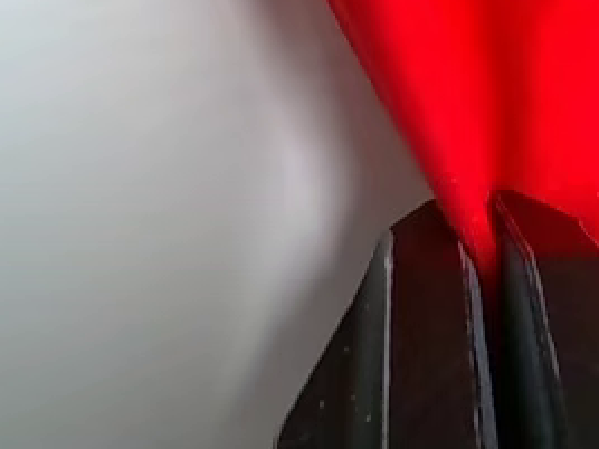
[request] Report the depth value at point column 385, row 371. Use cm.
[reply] 6.7 centimeters
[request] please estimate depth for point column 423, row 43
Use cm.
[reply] 9.3 centimeters
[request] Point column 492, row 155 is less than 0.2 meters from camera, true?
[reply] Yep
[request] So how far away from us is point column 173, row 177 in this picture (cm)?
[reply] 10.3 centimeters
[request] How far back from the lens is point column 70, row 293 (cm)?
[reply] 10.0 centimeters
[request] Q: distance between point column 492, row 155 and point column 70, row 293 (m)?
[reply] 0.048 meters
